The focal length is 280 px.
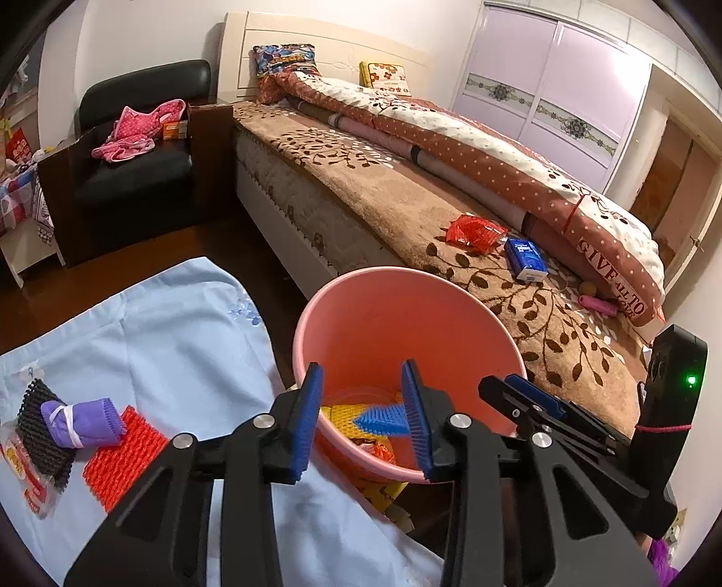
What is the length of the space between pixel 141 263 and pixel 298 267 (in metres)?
0.72

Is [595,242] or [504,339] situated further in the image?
[595,242]

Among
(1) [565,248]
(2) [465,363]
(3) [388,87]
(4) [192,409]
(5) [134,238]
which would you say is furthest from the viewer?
(3) [388,87]

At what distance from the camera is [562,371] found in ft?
0.92

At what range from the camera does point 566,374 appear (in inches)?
10.88

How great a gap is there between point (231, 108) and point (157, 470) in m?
1.19

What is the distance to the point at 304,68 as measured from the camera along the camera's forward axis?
1145 mm

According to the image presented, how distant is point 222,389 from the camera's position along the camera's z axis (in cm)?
19.8

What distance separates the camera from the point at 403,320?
332mm

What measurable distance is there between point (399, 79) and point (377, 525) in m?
2.24

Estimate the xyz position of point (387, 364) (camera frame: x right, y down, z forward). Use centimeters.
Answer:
(3.6, 9.4, 38.6)

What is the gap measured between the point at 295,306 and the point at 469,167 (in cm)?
66.5

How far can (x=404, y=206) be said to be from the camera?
18.61 inches

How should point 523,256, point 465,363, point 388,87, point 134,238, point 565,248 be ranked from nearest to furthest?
point 465,363 < point 523,256 < point 565,248 < point 134,238 < point 388,87

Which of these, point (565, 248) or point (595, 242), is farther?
point (565, 248)

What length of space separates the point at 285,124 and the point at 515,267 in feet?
2.79

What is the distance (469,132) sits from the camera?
0.51m

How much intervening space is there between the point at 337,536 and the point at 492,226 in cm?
43.5

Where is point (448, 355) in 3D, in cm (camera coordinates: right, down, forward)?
(10.9, 7.2, 33.2)

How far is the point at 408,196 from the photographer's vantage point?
1.642 feet

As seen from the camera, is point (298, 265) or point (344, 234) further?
point (298, 265)

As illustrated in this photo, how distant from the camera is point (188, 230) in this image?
1.04m

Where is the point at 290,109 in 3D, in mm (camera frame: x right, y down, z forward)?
(-322, -846, 1012)
